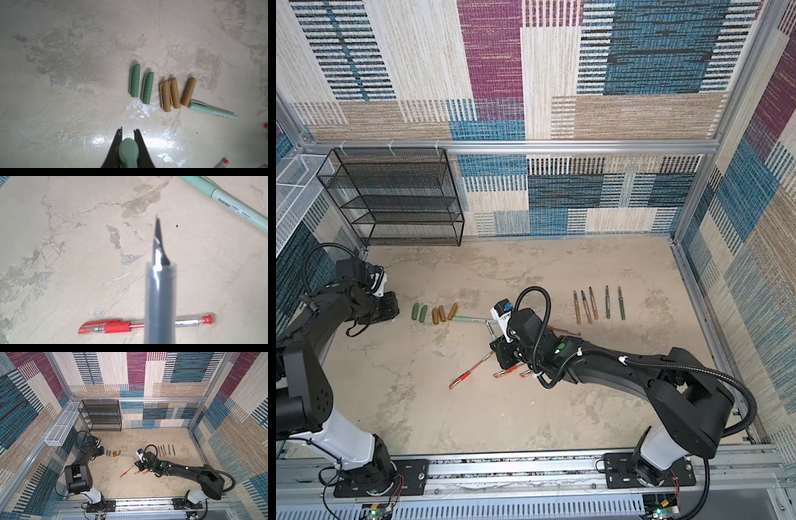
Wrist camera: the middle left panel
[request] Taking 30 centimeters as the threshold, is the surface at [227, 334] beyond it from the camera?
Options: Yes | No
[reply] No
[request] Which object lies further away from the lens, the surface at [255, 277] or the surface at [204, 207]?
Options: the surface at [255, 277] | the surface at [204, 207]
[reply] the surface at [204, 207]
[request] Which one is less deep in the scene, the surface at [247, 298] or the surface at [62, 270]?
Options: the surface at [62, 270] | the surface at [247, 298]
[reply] the surface at [247, 298]
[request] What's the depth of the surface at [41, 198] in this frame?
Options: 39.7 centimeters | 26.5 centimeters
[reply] 39.7 centimeters
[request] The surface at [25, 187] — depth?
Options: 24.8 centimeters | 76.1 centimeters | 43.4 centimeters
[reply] 43.4 centimeters
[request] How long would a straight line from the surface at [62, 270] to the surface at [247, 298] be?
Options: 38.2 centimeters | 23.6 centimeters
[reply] 23.6 centimeters
